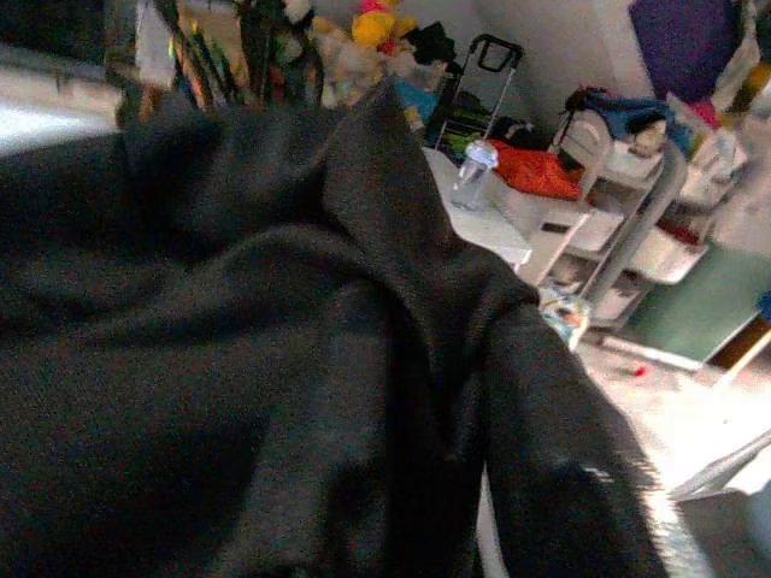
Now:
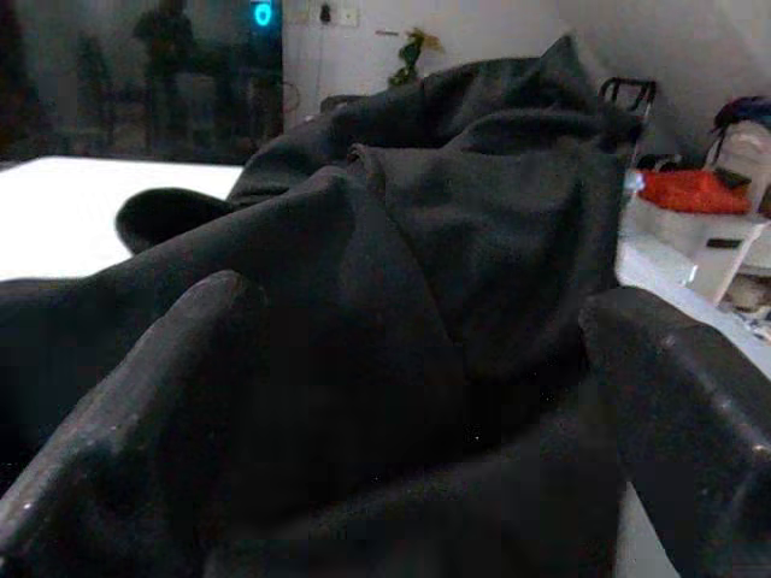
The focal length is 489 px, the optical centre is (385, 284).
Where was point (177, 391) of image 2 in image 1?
on the gripper
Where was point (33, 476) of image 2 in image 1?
on the gripper
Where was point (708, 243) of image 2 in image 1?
[543, 227]
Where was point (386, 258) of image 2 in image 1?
out of view
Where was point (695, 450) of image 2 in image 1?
on the gripper
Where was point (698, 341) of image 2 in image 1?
on the gripper
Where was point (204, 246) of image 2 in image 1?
out of view
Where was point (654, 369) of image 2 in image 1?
on the gripper
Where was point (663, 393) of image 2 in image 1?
on the gripper
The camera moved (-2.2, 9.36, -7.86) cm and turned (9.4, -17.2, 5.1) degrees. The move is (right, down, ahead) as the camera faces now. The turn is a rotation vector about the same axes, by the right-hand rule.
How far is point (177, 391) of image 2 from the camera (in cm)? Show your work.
Same point in image 1: it moves with the camera, so can't triangulate
Depth ≈ 6.5 cm
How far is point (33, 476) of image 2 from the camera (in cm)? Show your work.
Same point in image 1: it moves with the camera, so can't triangulate
Depth ≈ 5.5 cm
